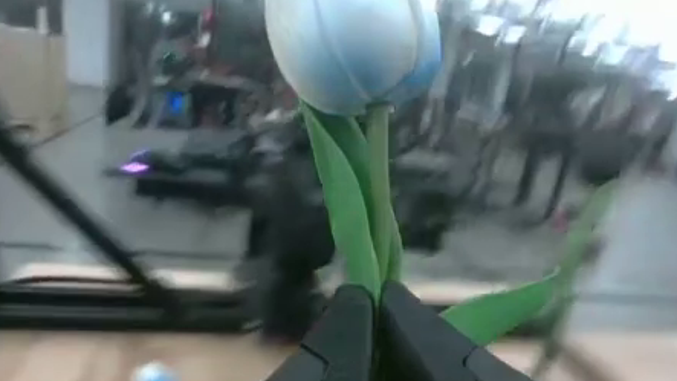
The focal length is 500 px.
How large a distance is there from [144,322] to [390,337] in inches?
21.60

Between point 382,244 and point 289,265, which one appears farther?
point 289,265

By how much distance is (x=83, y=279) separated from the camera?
24.94 inches

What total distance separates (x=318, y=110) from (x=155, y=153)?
101.2cm

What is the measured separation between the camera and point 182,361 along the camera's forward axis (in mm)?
523

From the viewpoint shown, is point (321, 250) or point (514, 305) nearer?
point (514, 305)

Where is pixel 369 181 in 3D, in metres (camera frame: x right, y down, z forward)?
(0.007, -0.002, 0.116)

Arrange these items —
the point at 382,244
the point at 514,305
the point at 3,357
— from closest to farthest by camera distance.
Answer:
the point at 382,244
the point at 514,305
the point at 3,357

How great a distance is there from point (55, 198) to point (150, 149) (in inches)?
27.22

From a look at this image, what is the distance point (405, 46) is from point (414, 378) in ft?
0.225

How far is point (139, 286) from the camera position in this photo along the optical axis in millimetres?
549

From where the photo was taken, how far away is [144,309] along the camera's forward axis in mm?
579

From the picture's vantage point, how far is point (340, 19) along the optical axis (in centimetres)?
10.4

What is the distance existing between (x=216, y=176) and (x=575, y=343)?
2.745 feet

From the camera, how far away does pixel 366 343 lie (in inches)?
2.96

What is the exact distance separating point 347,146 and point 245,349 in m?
0.503

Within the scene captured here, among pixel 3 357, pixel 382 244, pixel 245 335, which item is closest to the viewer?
pixel 382 244

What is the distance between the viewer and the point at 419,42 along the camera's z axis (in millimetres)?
110

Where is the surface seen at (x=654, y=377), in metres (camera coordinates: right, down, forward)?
(0.234, 0.139, 0.365)

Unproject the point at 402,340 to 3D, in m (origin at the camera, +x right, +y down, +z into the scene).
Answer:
(0.010, 0.024, 0.078)

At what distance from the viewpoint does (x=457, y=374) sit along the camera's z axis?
0.065 metres

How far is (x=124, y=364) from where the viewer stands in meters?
0.500
